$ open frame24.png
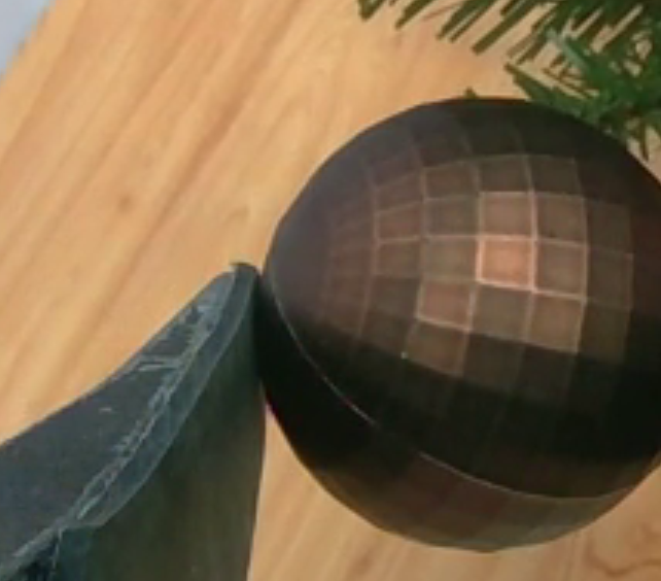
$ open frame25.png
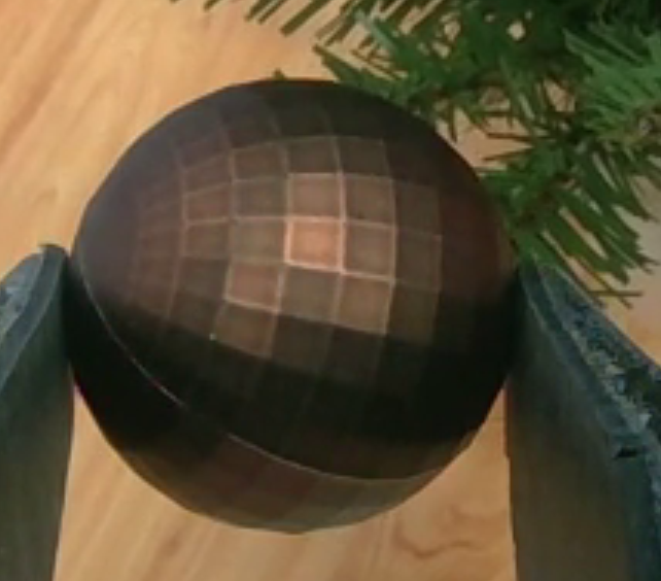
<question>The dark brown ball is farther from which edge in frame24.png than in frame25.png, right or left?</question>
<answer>left</answer>
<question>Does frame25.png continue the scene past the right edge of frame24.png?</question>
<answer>yes</answer>
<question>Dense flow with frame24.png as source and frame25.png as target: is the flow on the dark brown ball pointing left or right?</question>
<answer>left</answer>
